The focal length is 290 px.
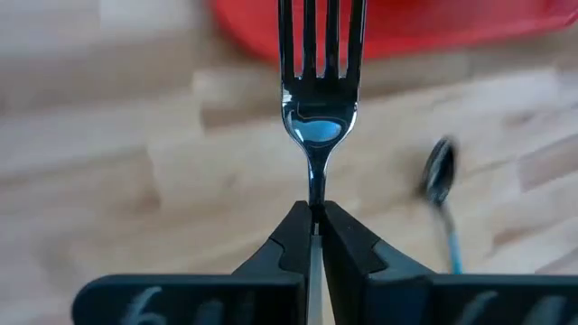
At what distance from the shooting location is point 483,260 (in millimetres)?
311

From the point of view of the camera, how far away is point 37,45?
0.181m

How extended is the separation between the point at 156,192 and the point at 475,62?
0.344 meters

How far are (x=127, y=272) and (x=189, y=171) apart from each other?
3.08 inches

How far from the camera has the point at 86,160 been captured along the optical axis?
0.188 m

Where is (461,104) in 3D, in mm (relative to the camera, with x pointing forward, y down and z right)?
(309, -65, 182)

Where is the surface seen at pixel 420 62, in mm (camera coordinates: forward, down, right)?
(290, -102, 129)

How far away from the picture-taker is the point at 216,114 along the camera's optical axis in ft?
0.717

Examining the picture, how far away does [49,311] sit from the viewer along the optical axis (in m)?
0.179

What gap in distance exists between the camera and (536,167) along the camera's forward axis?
348 mm

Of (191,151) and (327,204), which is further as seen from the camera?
(191,151)

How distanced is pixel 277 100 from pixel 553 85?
1.213ft

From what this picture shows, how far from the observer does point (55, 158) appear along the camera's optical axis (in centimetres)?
18.2

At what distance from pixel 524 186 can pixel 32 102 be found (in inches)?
18.38

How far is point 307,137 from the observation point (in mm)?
99

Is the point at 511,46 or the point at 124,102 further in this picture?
the point at 511,46

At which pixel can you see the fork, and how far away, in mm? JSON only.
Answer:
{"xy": [318, 81], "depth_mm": 98}
